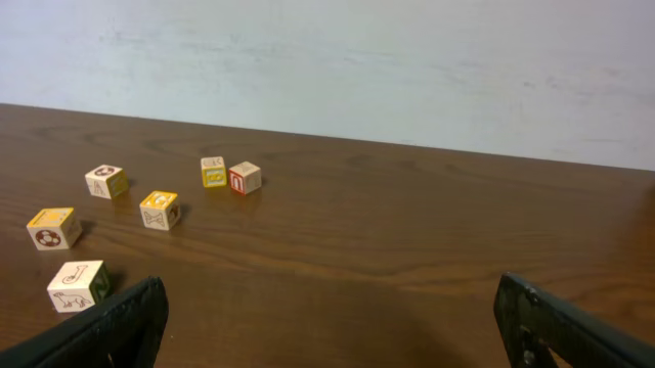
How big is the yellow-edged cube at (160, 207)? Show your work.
Actual size ≈ 4.2 cm
Opposite edges: (160, 191), (160, 229)
Apparent size = 229 - 191 = 38 px
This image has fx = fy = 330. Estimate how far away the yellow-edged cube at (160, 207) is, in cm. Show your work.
Depth = focal length × actual size / apparent size = 330 × 4.2 / 38 = 36.5 cm
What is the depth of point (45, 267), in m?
0.31
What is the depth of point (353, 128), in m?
0.60
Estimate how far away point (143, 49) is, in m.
0.57
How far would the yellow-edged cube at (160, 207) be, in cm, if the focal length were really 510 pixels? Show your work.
Depth = focal length × actual size / apparent size = 510 × 4.2 / 38 = 56.4 cm
